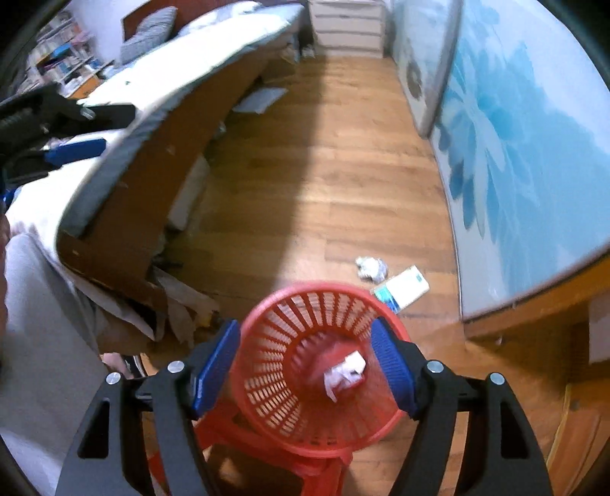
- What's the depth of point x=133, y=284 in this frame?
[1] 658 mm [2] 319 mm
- [2]
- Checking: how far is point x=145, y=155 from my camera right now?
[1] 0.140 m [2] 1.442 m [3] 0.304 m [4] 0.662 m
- [3]
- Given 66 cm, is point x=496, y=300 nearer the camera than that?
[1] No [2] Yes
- [2]
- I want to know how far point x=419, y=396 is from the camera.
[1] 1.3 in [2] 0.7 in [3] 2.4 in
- [3]
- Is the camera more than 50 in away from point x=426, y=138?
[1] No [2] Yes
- [1]
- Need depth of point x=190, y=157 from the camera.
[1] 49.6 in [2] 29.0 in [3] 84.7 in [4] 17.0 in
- [4]
